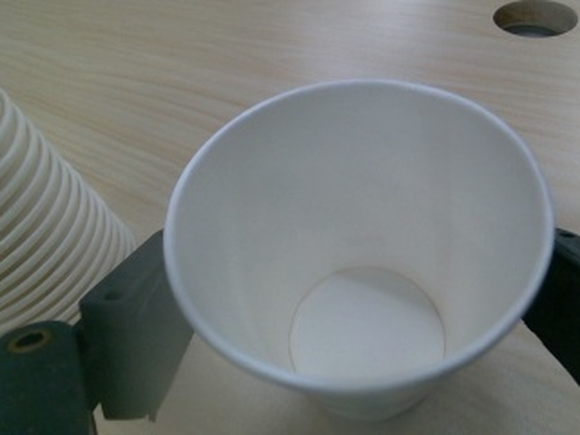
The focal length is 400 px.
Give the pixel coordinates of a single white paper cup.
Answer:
(357, 245)

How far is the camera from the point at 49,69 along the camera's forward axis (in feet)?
1.033

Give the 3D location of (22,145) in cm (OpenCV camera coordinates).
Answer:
(-8.1, -2.2, 12.7)

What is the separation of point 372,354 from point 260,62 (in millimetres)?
213

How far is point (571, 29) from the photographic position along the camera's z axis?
0.739 ft

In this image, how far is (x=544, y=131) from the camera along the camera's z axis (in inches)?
7.11

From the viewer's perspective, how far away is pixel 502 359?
124 millimetres

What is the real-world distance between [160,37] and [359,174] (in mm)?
276

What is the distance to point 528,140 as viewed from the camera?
17.9cm

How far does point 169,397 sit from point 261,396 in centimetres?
3.3

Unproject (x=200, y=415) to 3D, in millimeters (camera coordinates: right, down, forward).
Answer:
(-30, 67, 135)

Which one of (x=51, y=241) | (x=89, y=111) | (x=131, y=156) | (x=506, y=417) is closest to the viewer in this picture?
(x=506, y=417)

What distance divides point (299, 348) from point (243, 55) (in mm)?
218

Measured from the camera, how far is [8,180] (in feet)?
0.398

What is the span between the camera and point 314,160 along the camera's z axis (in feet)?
0.329

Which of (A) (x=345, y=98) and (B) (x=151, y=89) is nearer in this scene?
(A) (x=345, y=98)

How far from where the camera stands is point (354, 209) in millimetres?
114
